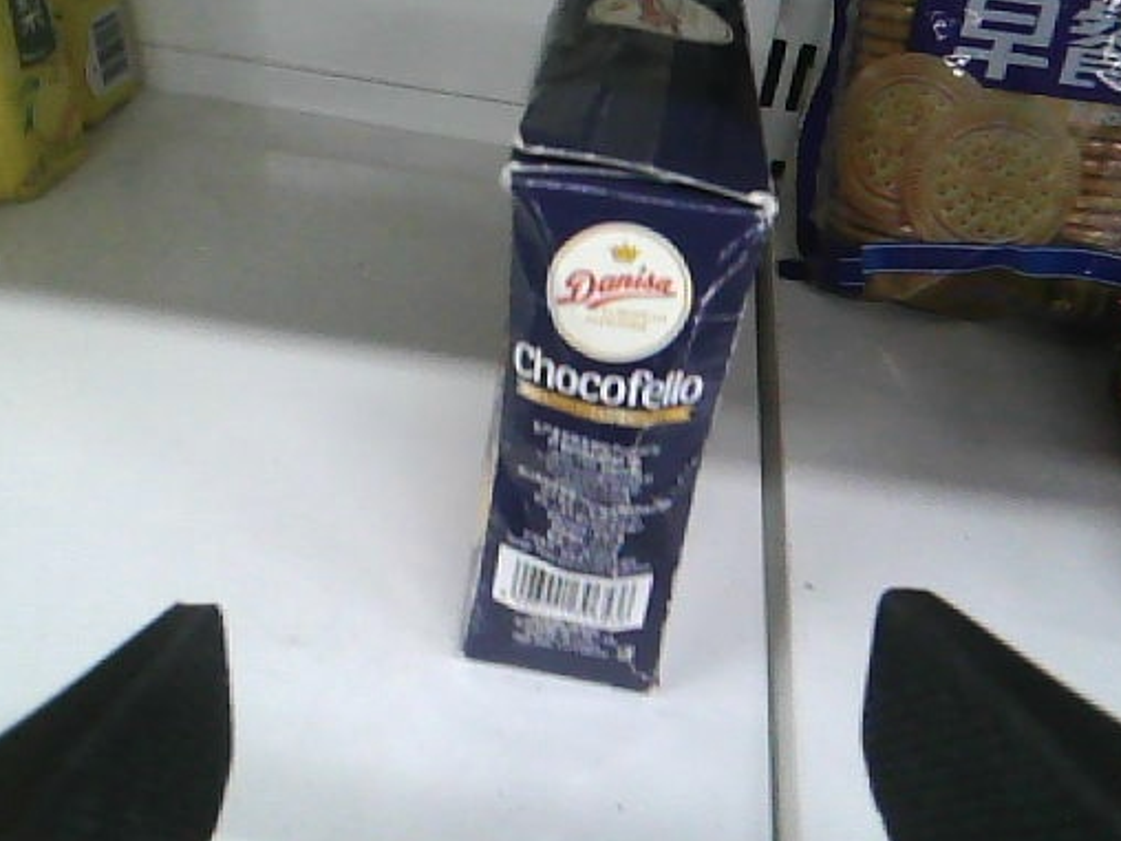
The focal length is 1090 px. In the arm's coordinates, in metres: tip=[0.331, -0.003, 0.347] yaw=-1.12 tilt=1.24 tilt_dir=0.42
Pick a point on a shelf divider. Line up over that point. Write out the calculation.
Shelf divider: pixel (773, 575)
Going straight down, the gripper lands: below the picture
Offset right in the picture ≈ 0.070 m
Offset up in the picture ≈ 0.113 m
Picture right, in the arm's axes = (cos(yaw), sin(yaw)) = (cos(-1.12), sin(-1.12)) = (0.436, -0.900)
Picture up, in the arm's axes = (-sin(yaw), cos(yaw)) = (0.900, 0.436)
Move = offset right × picture right + offset up × picture up = 0.070 × (0.436, -0.900) + 0.113 × (0.900, 0.436) = (0.132, -0.014) m
Target = tip + move = (0.331, -0.003) + (0.132, -0.014) = (0.463, -0.017) m
Distance to move = √(0.132² + (-0.014)²) = 0.133 m
Lined up already (within 0.02 m)? 0.133 ≥ 0.02, so no
